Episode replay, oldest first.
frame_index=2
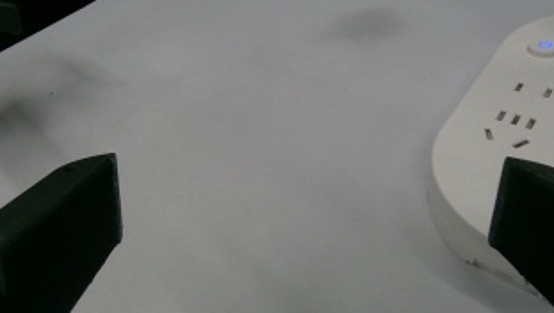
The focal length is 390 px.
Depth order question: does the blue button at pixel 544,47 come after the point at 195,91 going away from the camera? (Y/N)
N.
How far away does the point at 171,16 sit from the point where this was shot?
44.3 centimeters.
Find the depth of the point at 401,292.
17.6 centimeters.
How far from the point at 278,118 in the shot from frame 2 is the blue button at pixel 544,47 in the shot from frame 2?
16.1 centimeters.
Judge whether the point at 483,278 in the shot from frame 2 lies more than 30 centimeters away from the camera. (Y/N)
N.
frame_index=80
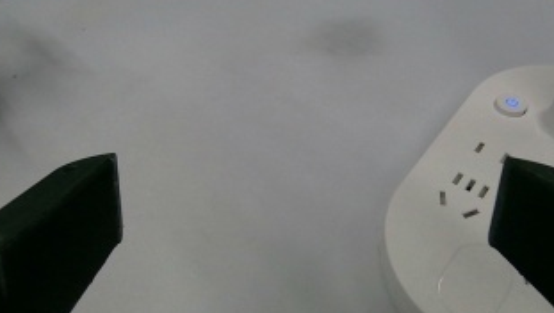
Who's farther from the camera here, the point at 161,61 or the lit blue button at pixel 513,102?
The point at 161,61.
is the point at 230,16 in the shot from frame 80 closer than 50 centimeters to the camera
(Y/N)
Y.
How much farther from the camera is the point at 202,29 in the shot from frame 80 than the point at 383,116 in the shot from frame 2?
11.3 centimeters.
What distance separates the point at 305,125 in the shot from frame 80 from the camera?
27.1 centimeters.
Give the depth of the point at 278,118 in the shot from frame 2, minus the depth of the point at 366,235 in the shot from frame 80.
5.8 centimeters.
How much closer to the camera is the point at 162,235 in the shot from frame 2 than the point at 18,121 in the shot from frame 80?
9.2 centimeters.
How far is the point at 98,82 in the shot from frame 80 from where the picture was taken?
33.8 centimeters.
